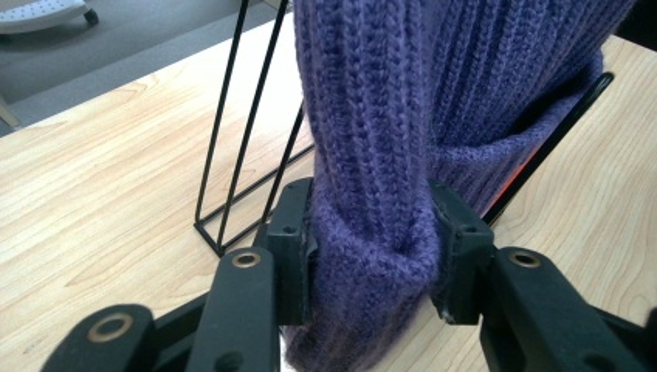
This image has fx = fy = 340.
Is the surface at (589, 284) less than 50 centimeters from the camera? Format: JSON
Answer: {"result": true}
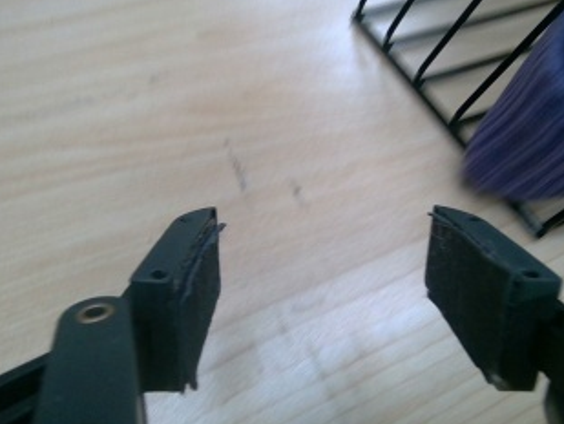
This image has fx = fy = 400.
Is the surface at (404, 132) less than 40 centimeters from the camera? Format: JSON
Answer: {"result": true}
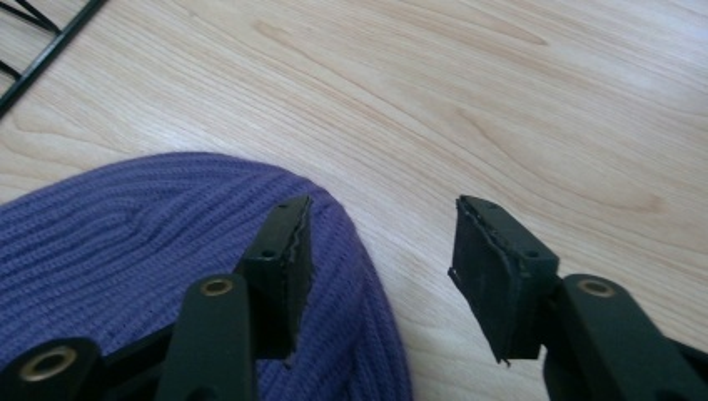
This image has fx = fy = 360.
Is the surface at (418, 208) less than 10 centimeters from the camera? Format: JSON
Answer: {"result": false}
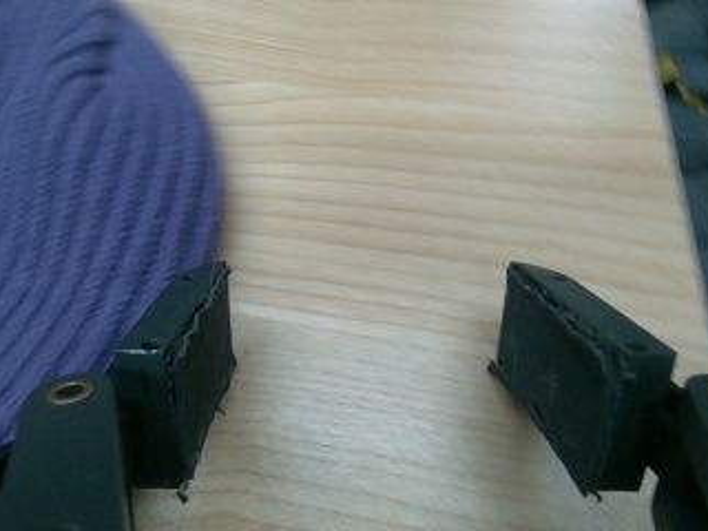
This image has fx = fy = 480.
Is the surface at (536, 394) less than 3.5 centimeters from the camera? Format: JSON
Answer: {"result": false}
